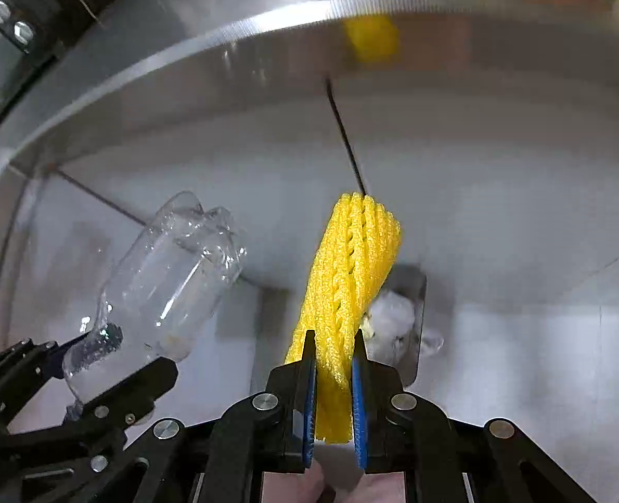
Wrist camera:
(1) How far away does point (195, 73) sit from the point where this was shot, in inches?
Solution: 5.1
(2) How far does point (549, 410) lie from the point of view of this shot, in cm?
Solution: 58.6
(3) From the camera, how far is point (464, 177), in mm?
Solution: 232
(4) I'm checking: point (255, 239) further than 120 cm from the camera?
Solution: no
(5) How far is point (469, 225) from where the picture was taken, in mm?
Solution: 312
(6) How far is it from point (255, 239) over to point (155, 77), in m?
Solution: 0.343
